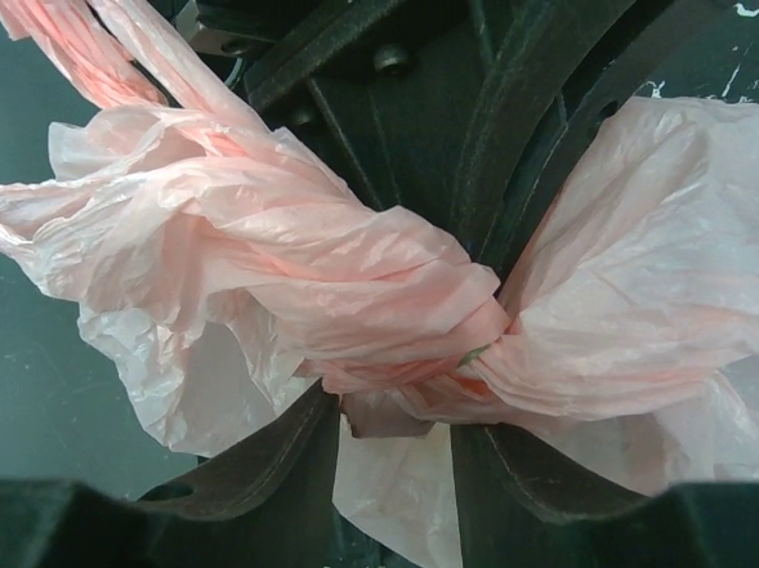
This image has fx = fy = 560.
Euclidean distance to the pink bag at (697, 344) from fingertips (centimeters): 7.3
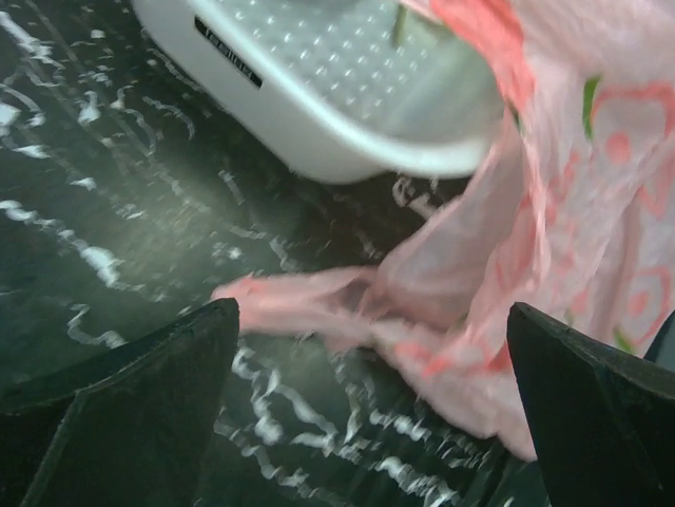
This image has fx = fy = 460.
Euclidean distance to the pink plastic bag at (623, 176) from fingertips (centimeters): 23.7
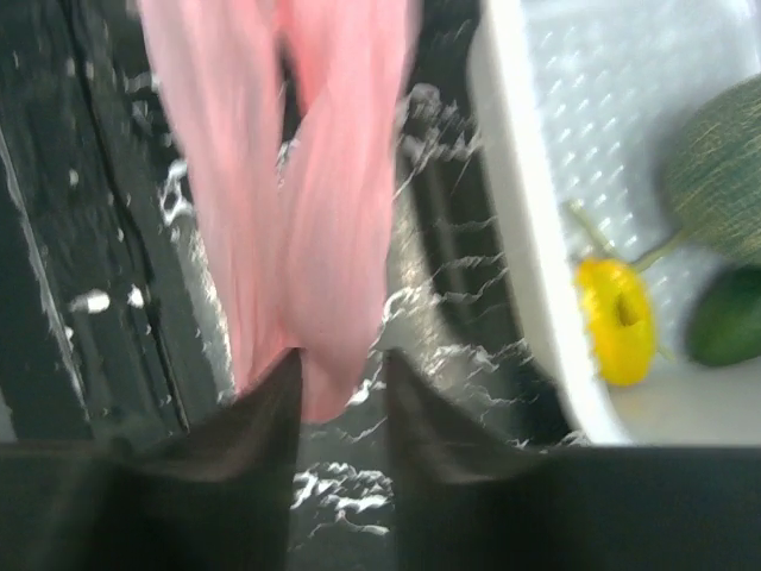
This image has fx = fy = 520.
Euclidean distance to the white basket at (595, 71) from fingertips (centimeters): 34.6
